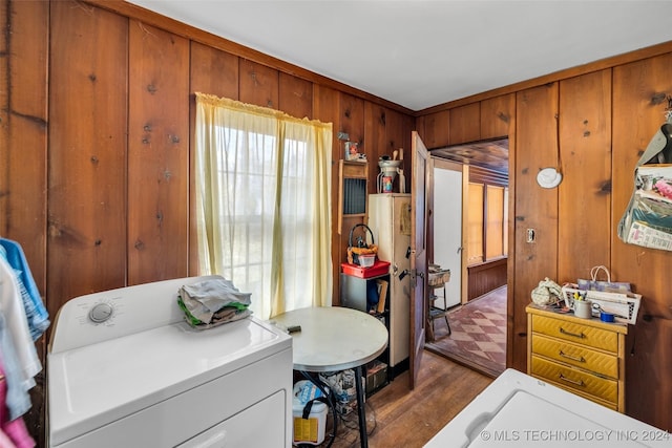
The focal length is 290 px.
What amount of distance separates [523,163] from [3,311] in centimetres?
306

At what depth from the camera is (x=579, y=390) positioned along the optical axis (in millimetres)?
1826

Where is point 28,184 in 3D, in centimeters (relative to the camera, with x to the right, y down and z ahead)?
(-134, -17, 128)

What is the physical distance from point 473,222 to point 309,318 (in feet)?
12.2

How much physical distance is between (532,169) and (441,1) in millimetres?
1585

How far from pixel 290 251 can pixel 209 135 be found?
0.91m

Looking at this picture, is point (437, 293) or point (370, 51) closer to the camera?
point (370, 51)

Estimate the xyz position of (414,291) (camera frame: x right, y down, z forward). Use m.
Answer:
(0.62, 0.54, 2.34)

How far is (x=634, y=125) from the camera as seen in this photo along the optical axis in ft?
6.37

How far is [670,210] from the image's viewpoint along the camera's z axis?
67.2 inches

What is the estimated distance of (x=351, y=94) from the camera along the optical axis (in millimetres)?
2498

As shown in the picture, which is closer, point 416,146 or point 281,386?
point 281,386

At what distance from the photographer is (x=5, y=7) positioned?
4.03 feet

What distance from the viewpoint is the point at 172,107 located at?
164 centimetres

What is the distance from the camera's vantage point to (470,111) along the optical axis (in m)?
2.73

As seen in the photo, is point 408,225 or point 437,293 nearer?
point 408,225

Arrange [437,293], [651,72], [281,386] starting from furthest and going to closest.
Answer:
1. [437,293]
2. [651,72]
3. [281,386]

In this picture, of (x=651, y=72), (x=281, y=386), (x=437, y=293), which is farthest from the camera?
(x=437, y=293)

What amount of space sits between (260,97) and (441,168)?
110 inches

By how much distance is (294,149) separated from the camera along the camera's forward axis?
211 cm

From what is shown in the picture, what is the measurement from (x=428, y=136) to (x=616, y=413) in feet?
8.56

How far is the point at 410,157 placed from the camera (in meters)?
3.14

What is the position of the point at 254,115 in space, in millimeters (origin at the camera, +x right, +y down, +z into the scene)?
(-531, -706, 1914)
